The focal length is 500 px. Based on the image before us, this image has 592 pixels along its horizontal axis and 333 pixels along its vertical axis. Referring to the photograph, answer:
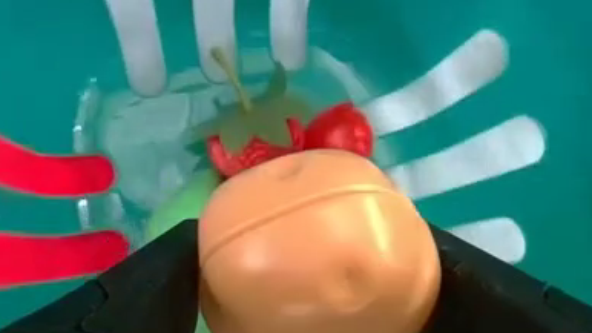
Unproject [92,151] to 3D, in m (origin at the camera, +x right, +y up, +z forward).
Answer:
(-0.066, 0.005, 0.157)

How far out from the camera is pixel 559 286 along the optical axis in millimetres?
144

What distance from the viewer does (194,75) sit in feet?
0.559

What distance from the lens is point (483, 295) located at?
0.075m

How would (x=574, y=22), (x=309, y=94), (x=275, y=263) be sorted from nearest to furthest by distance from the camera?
(x=275, y=263) → (x=574, y=22) → (x=309, y=94)

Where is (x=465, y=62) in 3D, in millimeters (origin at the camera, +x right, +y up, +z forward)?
(53, 33, 158)

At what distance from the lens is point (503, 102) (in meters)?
0.151

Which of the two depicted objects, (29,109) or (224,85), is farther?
(224,85)

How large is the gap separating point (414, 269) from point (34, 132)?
0.114 meters

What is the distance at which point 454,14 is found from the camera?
155 mm

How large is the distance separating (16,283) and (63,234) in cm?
3.0

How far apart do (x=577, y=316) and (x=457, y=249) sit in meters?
0.025

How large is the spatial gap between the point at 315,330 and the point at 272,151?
0.276 ft

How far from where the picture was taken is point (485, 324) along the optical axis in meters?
0.075

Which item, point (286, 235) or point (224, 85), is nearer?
point (286, 235)

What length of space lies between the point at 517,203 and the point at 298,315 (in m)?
0.106

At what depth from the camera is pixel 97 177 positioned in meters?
0.156

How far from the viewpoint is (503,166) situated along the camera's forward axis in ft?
0.508

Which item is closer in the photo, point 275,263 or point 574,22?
point 275,263

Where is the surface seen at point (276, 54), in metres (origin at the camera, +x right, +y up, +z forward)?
(-0.007, 0.040, 0.177)

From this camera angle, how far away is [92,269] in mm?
147

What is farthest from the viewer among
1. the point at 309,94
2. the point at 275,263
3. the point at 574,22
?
the point at 309,94
